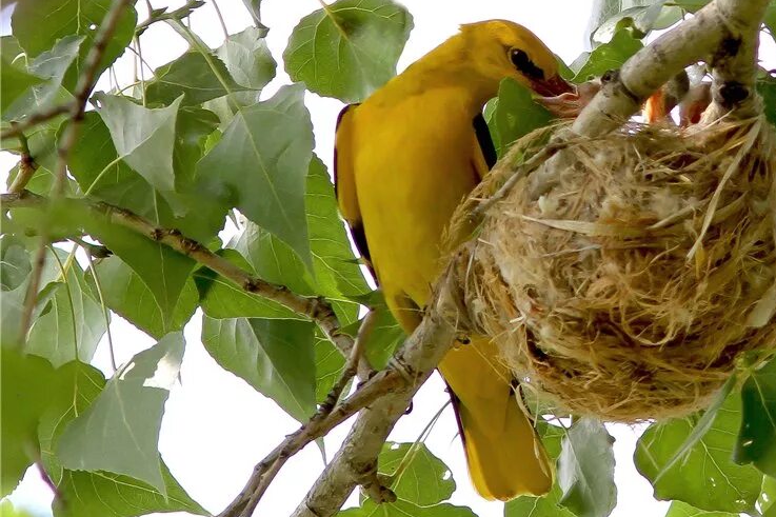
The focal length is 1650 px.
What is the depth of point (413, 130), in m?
0.800
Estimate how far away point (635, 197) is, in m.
0.603
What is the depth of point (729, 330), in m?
0.611
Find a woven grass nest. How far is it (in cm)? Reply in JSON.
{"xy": [641, 265], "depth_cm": 59.0}
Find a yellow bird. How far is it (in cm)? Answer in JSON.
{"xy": [418, 205], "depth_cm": 78.1}
